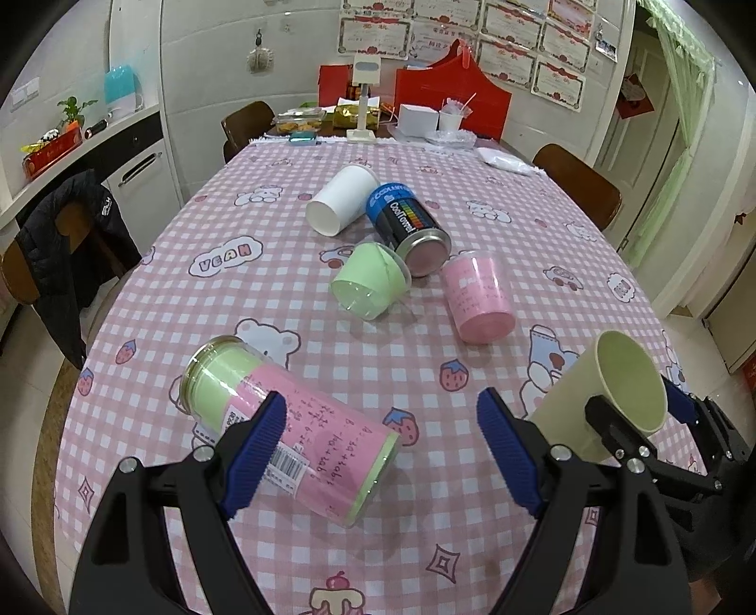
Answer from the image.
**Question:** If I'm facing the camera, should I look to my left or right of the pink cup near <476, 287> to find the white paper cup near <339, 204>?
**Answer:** right

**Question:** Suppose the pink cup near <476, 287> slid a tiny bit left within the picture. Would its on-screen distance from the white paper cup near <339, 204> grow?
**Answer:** no

